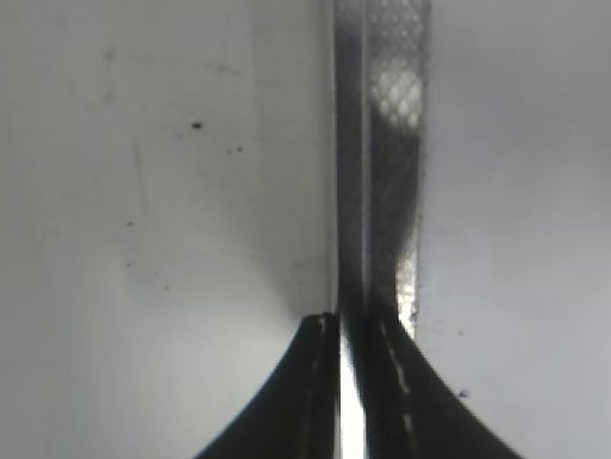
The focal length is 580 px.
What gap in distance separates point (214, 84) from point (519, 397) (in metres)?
0.098

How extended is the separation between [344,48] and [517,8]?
0.108 feet

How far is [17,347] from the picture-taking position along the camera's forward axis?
12.9 centimetres

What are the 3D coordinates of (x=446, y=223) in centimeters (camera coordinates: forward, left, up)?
(12.1, -2.9, 0.1)

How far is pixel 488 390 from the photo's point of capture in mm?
136

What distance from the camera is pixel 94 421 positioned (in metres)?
0.137

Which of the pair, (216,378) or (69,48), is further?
(216,378)

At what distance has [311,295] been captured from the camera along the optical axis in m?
0.128

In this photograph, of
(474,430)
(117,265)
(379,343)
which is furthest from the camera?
(117,265)

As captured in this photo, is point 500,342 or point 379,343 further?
point 500,342

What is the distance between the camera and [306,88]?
0.367 feet

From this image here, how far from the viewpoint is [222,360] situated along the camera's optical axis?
0.435 ft

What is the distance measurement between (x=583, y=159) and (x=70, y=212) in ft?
0.337

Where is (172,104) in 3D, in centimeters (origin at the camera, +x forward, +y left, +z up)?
(11.0, 2.5, 2.3)

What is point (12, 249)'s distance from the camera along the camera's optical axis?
0.395 ft

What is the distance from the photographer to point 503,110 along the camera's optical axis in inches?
4.44

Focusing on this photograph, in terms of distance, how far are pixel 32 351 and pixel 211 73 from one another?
7.1 cm

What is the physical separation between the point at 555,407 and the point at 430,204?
0.200 feet

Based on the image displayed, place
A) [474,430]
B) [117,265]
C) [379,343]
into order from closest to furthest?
1. [474,430]
2. [379,343]
3. [117,265]

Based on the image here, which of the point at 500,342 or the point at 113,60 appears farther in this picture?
the point at 500,342

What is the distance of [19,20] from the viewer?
10.3 cm

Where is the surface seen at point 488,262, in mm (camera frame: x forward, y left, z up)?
(125, -39, -7)

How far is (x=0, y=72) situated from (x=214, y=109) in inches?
1.48
